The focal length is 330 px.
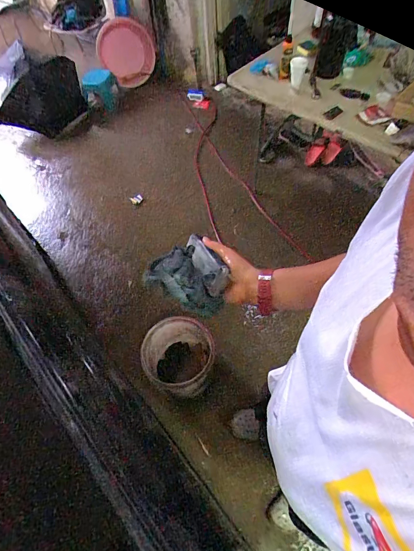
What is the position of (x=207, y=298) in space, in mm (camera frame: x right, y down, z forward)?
(0, 42, 597)

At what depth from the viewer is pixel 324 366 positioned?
12.67 inches

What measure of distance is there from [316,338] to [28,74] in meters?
2.76

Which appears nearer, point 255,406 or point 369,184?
point 255,406

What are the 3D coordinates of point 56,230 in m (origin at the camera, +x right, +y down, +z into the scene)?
(-0.976, -0.295, 2.124)

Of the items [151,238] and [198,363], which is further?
[151,238]

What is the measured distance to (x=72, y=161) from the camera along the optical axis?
248.7 centimetres

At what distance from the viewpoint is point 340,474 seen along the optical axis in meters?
0.29

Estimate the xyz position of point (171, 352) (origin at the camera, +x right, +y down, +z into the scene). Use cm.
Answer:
(-16.5, 35.7, 151.5)

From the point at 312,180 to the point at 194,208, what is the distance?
81.5cm

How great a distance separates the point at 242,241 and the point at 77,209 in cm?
114.8

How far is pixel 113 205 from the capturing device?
2352 mm

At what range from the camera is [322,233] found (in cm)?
224.7

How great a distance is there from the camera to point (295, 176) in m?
2.15

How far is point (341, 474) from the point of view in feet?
0.94

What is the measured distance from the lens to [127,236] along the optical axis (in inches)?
82.52

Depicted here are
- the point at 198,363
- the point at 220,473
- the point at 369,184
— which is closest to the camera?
the point at 220,473

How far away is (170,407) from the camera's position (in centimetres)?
135.9

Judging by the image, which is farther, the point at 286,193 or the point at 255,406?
the point at 286,193

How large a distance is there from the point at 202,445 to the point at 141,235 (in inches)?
52.16

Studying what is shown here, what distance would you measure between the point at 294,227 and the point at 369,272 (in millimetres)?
2016

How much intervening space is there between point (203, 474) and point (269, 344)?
60.1 centimetres

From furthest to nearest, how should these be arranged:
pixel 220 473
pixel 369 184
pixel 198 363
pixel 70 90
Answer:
1. pixel 70 90
2. pixel 369 184
3. pixel 198 363
4. pixel 220 473
